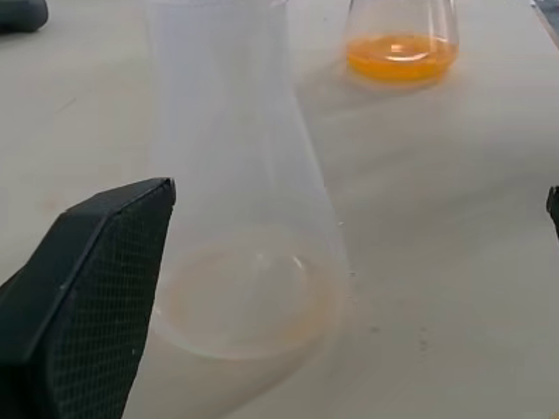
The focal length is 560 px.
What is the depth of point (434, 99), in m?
0.414
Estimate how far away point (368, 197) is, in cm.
28.8
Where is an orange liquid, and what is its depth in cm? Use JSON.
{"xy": [403, 58], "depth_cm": 42.4}
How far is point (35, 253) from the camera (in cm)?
6.8
